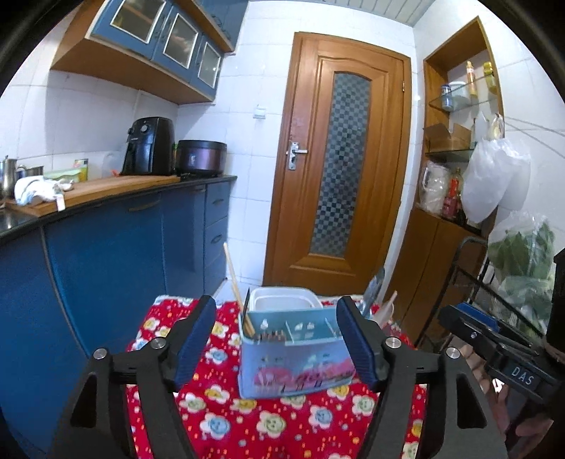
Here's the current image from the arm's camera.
The estimated depth of the point at (296, 104) from the camera is 119.5 cm.
The distance from the camera to the white plastic container at (283, 298) comes out to 44.3 cm.
The red flowered cloth at (268, 424) has a depth from the camera of 21.7 cm.
Relative to the camera, the black air fryer at (148, 147) sits at a depth of 76.0 cm.
Taking depth into account, the wooden door at (339, 159) and the red flowered cloth at (268, 424) are 138.5 cm apart.
Measured from the camera, the closer of the utensil caddy at (297, 357) and the dark cooker at (201, 157) is the utensil caddy.
With the point at (335, 325) set to zero depth, the point at (205, 95) sits at 79.4 cm.
